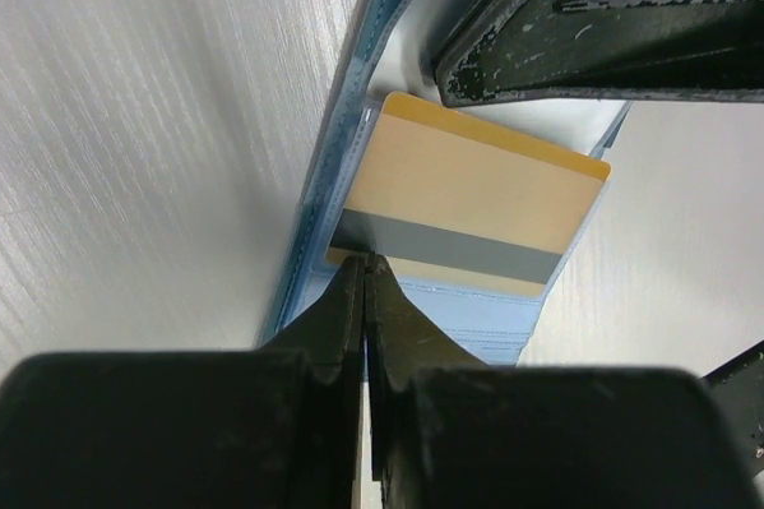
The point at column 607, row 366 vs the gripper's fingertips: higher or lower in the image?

Lower

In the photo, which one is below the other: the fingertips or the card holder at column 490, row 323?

The card holder at column 490, row 323

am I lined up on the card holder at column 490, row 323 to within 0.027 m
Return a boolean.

False

